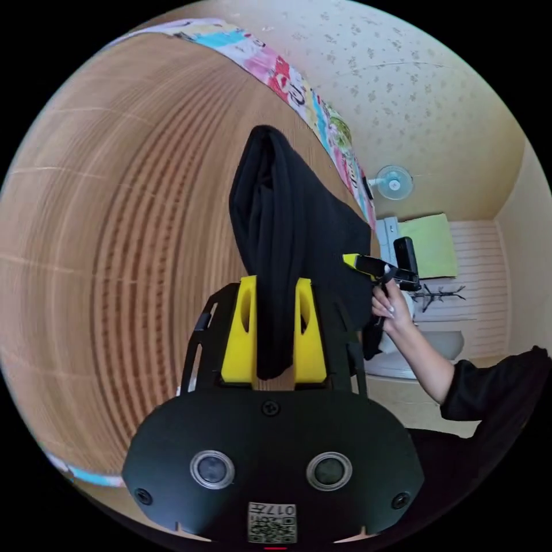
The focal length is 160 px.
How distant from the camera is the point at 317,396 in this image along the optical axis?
0.159 feet

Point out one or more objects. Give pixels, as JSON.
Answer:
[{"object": "woven mat", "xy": [115, 242]}]

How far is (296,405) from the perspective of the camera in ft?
0.15
